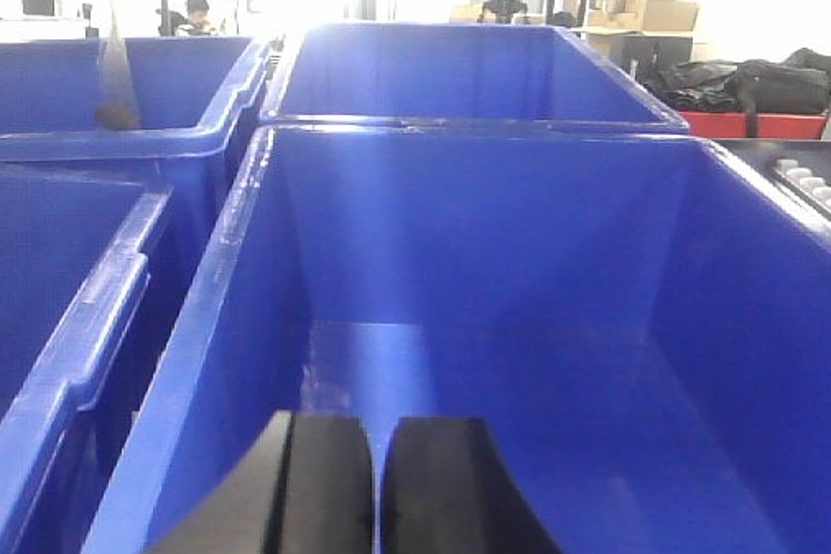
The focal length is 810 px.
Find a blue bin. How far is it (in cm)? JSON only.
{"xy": [351, 73], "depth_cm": 103.7}
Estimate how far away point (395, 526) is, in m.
0.09
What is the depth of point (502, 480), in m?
0.10
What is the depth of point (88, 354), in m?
0.34
